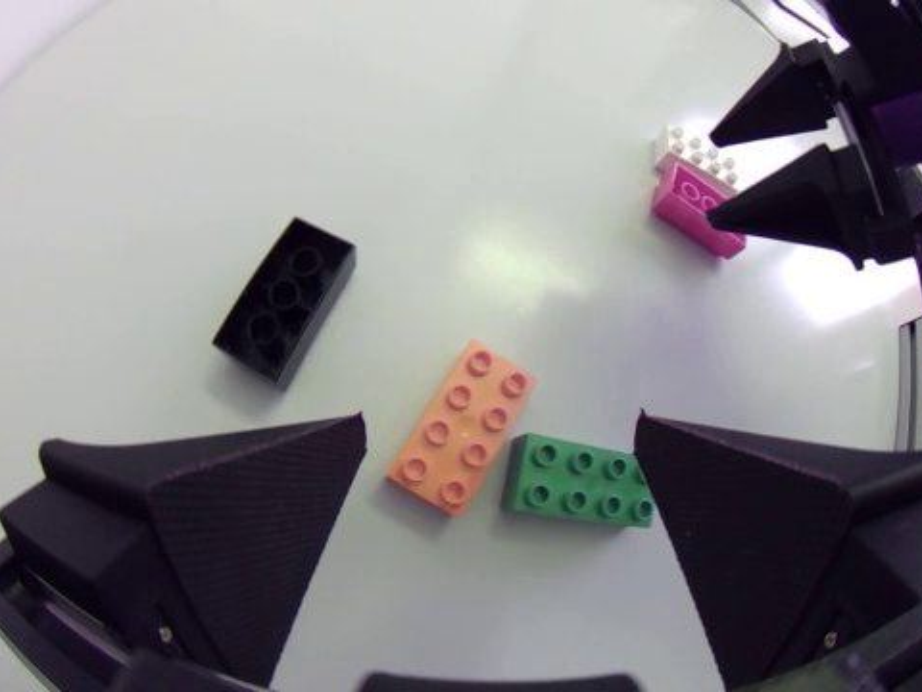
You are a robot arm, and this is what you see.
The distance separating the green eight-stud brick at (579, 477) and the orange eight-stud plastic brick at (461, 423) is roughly 51 millimeters.
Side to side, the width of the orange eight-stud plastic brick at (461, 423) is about 32 millimeters.
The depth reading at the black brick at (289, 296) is 161 millimeters.
